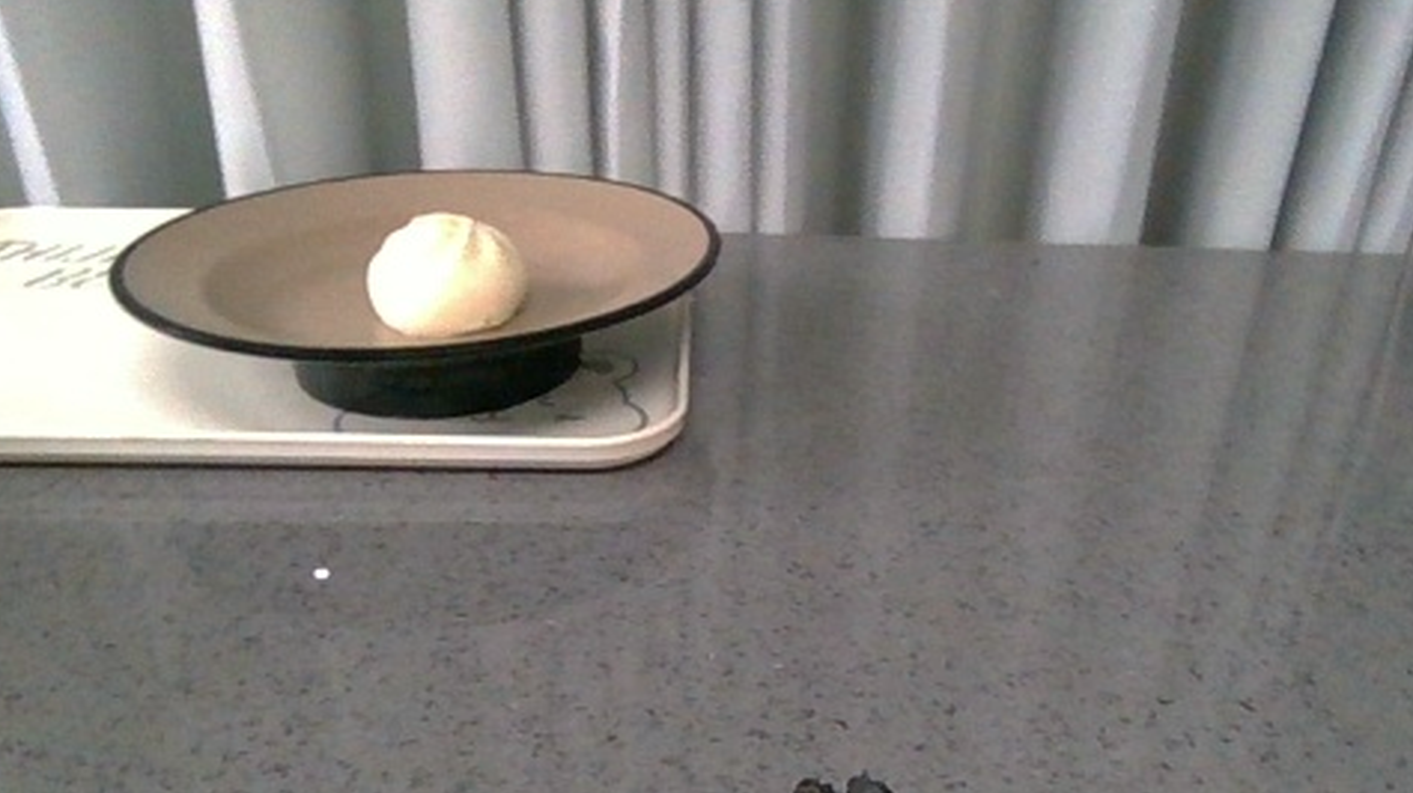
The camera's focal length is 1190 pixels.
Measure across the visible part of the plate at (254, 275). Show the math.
Real size ≈ 19.5 cm
Edge pixels: (114, 293), (681, 293)
Size in the image = 681 − 114 = 567 px
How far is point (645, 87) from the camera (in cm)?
62.2
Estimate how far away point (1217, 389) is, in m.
0.486
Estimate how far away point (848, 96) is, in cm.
65.1
